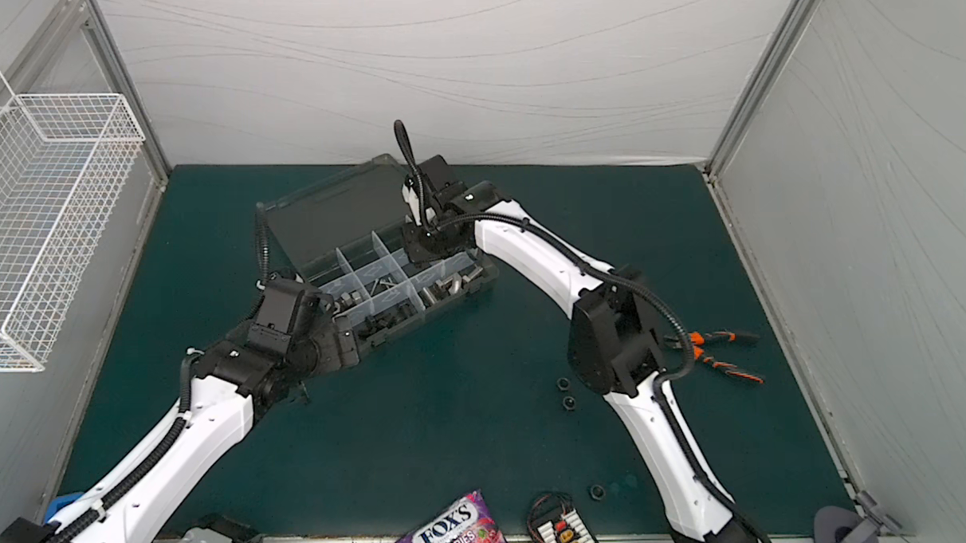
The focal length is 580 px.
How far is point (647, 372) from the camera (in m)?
0.665
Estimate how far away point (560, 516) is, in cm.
79.1
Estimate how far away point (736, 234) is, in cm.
120.1
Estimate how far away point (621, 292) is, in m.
0.663
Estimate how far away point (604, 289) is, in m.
0.646
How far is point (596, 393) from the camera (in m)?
0.658
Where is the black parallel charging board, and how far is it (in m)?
(556, 531), 0.778 m
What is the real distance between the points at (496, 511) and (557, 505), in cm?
8.3
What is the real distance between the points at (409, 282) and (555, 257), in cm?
36.7
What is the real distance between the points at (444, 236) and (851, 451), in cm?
74.7
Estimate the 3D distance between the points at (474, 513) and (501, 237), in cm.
38.1
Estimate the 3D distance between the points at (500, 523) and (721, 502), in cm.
28.4
